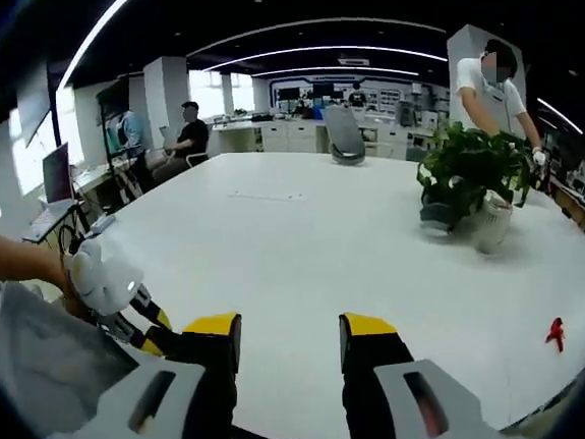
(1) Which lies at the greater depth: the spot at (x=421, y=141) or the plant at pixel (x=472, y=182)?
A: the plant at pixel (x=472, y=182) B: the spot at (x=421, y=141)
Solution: B
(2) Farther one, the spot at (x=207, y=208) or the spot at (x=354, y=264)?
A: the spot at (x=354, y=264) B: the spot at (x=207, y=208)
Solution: B
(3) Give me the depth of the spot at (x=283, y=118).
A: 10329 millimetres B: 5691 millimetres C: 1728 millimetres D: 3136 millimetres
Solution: D
